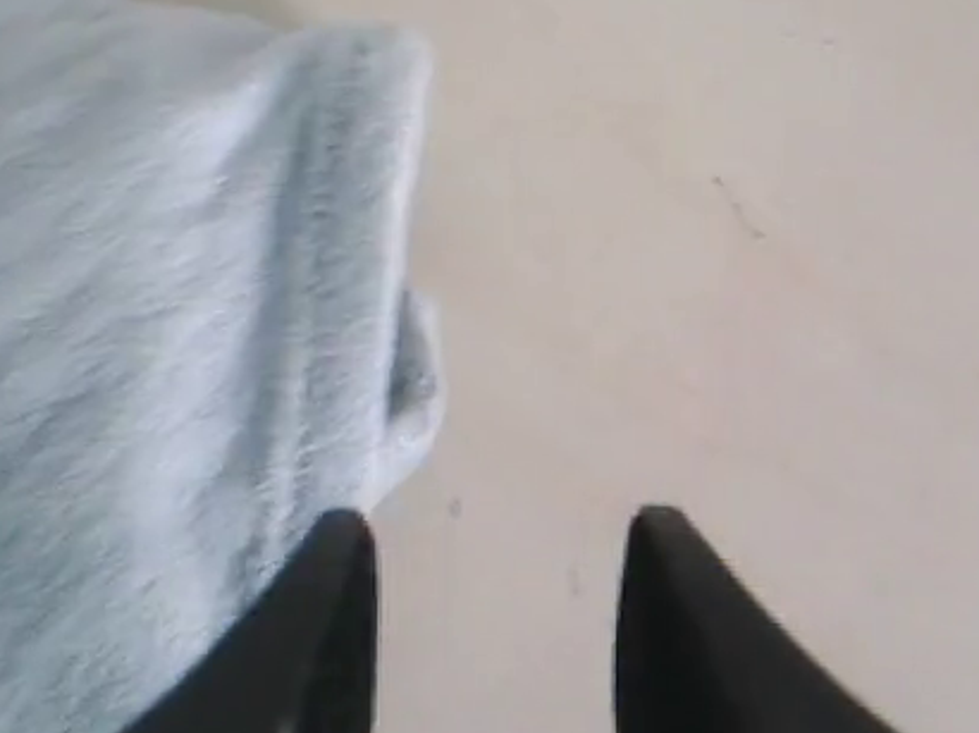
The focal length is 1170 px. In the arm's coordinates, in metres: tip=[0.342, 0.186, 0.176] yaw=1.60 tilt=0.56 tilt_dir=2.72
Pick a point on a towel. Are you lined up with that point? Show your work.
Towel: pixel (91, 330)
Spot straight below the gripper: (309, 509)
Offset right in the picture ≈ -0.051 m
Offset up in the picture ≈ 0.038 m
Picture right, in the arm's axes = (cos(yaw), sin(yaw)) = (cos(1.60), sin(1.60)) = (-0.029, 1.000)
Picture up, in the arm's axes = (-sin(yaw), cos(yaw)) = (-1.000, -0.029)
Move = offset right × picture right + offset up × picture up = -0.051 × (-0.029, 1.000) + 0.038 × (-1.000, -0.029) = (-0.037, -0.052) m
Target = tip + move = (0.342, 0.186) + (-0.037, -0.052) = (0.305, 0.134) m
Distance to move = √((-0.037)² + (-0.052)²) = 0.064 m
Lined up (within 0.02 m)? 0.064 ≥ 0.02, so no
